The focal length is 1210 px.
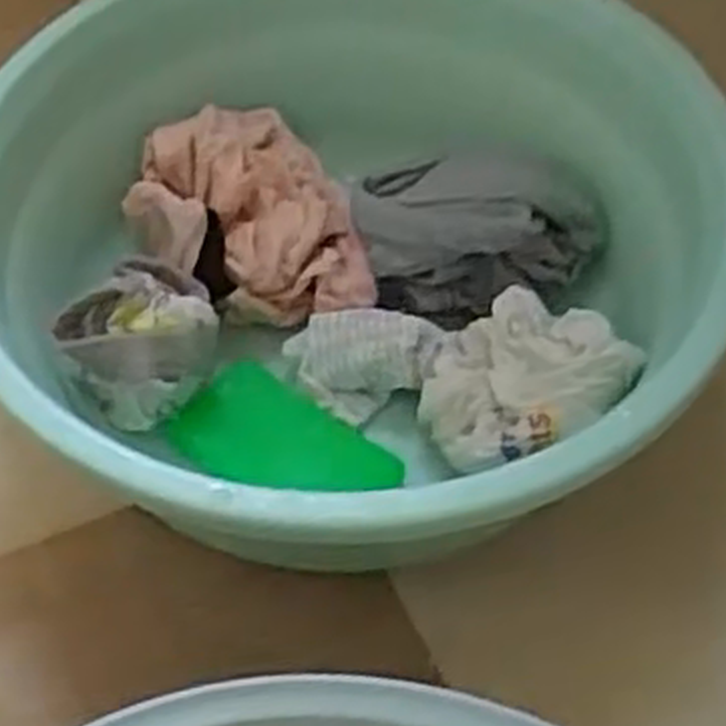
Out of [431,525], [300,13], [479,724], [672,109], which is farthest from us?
[300,13]

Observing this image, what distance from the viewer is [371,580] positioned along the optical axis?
52.1 cm

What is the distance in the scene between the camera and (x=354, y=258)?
0.609m

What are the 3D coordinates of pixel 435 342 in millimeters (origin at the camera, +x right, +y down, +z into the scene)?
(33, -9, 565)

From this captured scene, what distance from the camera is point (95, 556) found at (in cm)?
53.0

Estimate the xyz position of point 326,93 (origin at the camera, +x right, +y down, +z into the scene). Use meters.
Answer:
(-0.019, -0.140, 0.632)

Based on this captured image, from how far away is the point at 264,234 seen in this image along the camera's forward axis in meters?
0.591

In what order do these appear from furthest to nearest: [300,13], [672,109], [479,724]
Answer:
[300,13] > [672,109] > [479,724]

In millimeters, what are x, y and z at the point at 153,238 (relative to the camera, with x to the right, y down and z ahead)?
(-100, -60, 573)

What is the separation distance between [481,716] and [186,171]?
0.323m

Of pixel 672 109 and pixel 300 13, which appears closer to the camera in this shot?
pixel 672 109

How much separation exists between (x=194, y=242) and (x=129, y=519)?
0.439 ft

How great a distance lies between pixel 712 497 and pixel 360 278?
192 millimetres

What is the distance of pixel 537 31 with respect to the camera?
599mm

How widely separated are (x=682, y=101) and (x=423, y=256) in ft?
0.435

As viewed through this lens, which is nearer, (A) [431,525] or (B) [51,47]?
(A) [431,525]

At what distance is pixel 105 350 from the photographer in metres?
0.543

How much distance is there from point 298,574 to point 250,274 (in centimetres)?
14.8

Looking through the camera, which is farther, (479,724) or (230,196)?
(230,196)

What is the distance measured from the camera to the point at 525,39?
0.603 meters

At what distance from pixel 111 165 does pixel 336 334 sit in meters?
0.143

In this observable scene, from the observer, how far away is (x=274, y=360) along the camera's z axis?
587 mm

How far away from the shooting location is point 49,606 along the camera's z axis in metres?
0.522
